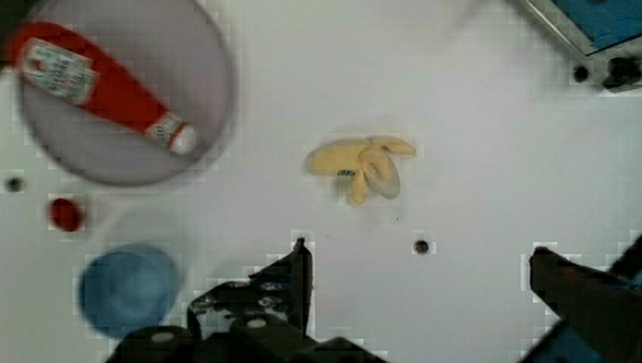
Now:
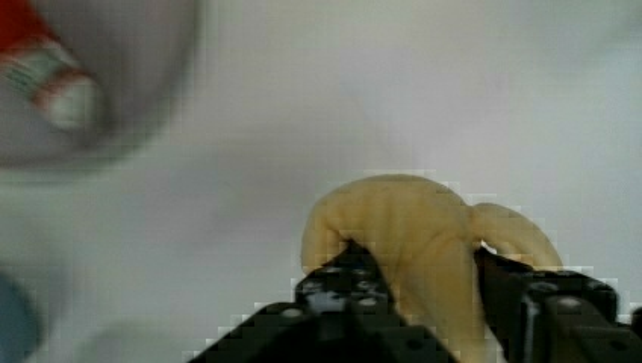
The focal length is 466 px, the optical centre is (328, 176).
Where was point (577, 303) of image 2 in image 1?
on the gripper
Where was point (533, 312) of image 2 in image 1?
on the gripper
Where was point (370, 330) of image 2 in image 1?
on the gripper
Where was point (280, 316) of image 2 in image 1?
on the gripper
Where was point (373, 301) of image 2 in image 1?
on the gripper
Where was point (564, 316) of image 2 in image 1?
on the gripper
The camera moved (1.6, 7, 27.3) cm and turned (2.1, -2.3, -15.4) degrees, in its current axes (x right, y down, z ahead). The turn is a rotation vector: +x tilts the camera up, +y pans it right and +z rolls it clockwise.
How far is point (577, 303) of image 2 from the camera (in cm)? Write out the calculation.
Match in image 1: it moves with the camera, so can't triangulate
Depth by eye ≈ 11.2 cm
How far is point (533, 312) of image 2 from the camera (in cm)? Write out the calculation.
Match in image 1: it moves with the camera, so can't triangulate
Depth by eye ≈ 11.9 cm
